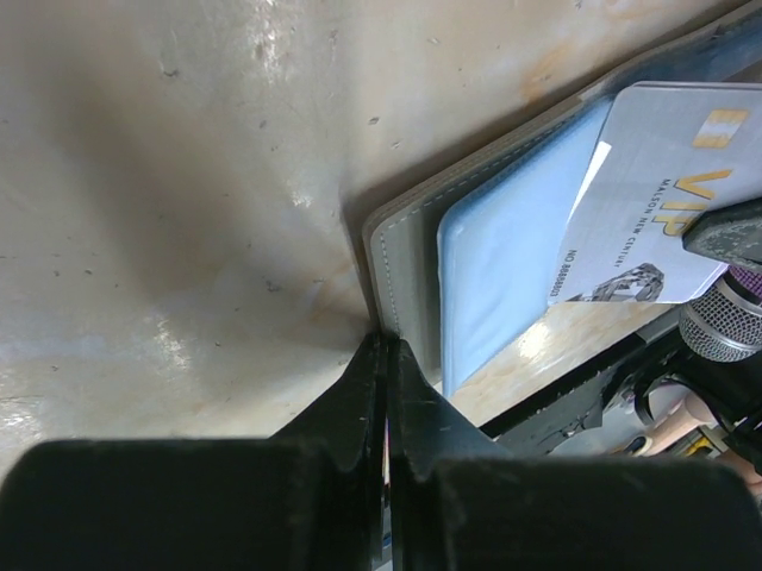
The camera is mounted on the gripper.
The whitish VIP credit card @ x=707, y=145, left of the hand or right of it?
Right!
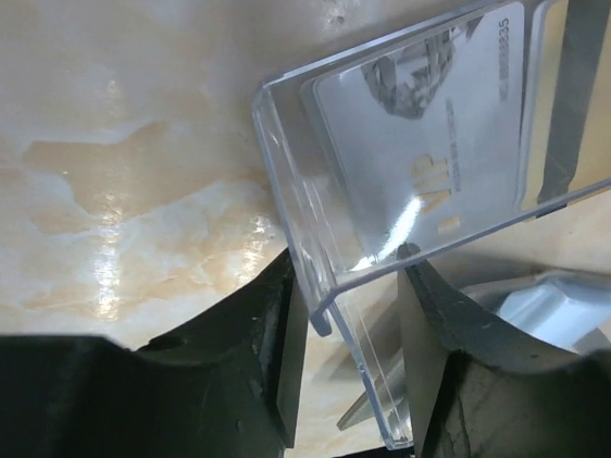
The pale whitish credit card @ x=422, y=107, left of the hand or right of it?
Right!
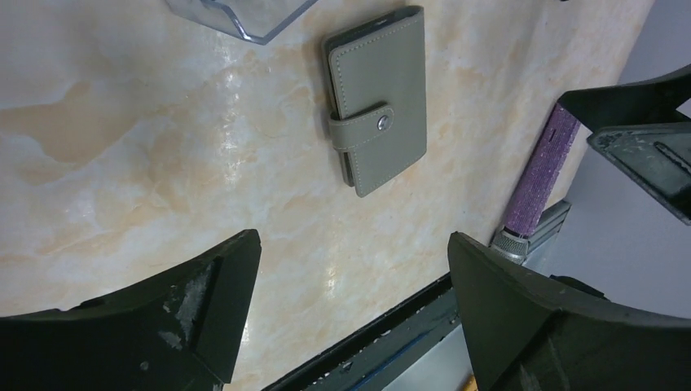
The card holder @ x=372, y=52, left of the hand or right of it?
Right!
